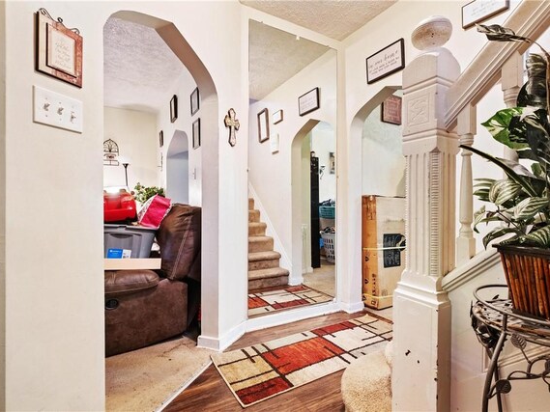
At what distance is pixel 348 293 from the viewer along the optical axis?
9.07 ft

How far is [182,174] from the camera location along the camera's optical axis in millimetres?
5470

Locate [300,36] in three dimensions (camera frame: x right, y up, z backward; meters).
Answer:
(0.24, 1.61, -2.69)

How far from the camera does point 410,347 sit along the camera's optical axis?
3.02ft

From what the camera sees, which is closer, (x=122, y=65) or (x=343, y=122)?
(x=343, y=122)

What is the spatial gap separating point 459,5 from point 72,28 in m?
2.31

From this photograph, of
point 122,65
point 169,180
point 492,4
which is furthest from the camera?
point 169,180

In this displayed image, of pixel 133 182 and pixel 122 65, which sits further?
pixel 133 182

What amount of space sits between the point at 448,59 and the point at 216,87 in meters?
1.54

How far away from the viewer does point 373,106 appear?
266 centimetres

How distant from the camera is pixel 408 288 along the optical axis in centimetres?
95

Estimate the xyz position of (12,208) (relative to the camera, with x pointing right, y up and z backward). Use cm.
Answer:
(-84, -1, -95)

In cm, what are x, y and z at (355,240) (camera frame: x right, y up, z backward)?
(80, -35, -279)

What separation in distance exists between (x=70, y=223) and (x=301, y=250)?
2.48m

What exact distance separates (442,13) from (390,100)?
4.25ft

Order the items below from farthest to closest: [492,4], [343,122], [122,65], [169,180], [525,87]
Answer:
[169,180] → [122,65] → [343,122] → [492,4] → [525,87]

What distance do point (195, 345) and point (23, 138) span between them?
5.54 ft

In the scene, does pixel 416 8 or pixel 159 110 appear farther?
pixel 159 110

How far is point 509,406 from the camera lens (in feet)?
2.51

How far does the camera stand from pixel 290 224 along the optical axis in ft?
10.7

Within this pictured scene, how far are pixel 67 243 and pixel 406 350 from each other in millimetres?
1283

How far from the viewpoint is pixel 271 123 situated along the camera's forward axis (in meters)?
3.31

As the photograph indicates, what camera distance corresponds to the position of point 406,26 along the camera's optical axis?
227cm
